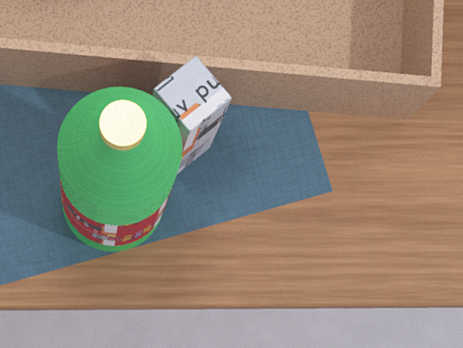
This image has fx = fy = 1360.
- less depth (the bottle at x=117, y=167 vs the spot at pixel x=5, y=289): The bottle at x=117, y=167
- estimated 3D distance, the bottle at x=117, y=167 to the box at x=194, y=106: 12.2cm
- measured depth of the box at x=194, y=106: 101.7cm
- deeper of the spot at pixel x=3, y=336 and the spot at pixel x=128, y=53: The spot at pixel x=3, y=336
- the spot at pixel x=110, y=75 distance from viewpoint: 114.3cm
- the spot at pixel x=121, y=243 distance from lens: 113.2cm
- the spot at pixel x=121, y=243 → the spot at pixel x=269, y=86 length: 18.1cm
